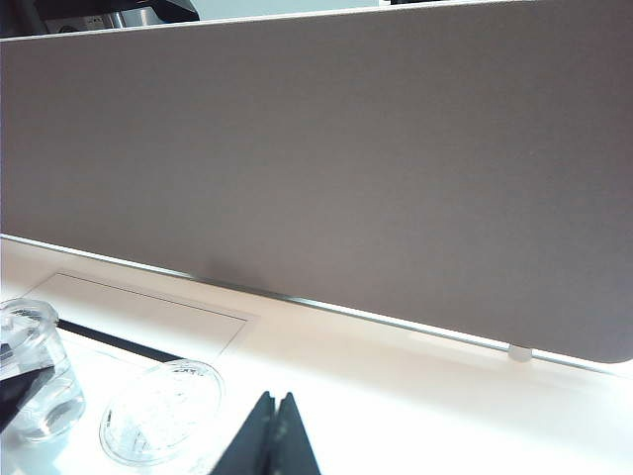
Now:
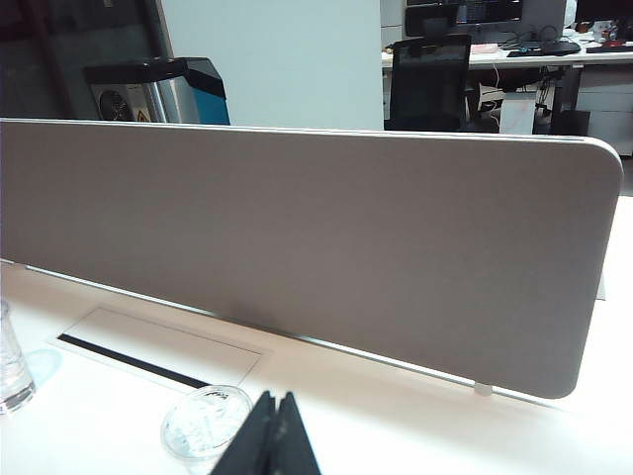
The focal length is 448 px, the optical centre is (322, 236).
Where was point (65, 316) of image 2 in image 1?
[18, 284]
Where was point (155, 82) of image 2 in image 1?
[118, 13]
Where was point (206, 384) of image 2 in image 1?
[175, 358]
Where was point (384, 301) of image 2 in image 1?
[395, 248]
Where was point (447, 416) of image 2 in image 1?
[477, 388]
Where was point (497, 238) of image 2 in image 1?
[554, 152]
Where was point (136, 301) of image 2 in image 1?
[104, 265]
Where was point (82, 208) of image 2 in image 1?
[24, 153]
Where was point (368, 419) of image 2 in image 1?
[378, 394]
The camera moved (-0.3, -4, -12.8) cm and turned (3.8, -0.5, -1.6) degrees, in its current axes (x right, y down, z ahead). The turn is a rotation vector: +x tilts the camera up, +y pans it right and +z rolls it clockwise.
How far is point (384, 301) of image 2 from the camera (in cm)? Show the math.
Match in image 1: (395, 248)
Lens distortion: small
Without the rotation = (395, 248) rotated by (-3.8, 0.5, 1.6) degrees = (399, 280)
Disparity in y = 280 - 301 = -21 px
Pixels from centre = 280 - 236 = 44 px
Depth = (focal length * move down - pixels from centre * move ahead) / disparity = (448 * (-4) - 44 * (-12.8)) / (-21) = (-1792 - (-563.2)) / (-21) = -1228.8 / (-21) = 58.5 cm
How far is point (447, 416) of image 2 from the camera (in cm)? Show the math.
Match in image 1: (477, 388)
Lens distortion: small
Without the rotation = (477, 388) rotated by (-3.8, 0.5, 1.6) degrees = (481, 427)
Disparity in x = 481 - 447 = 34 px
Pixels from centre = 481 - 322 = 159 px
Depth = (focal length * move right - pixels from centre * move ahead) / disparity = (448 * (-0.3) - 159 * (-12.8)) / 34 = (-134.4 - (-2035.2)) / 34 = 1900.8 / 34 = 55.9 cm
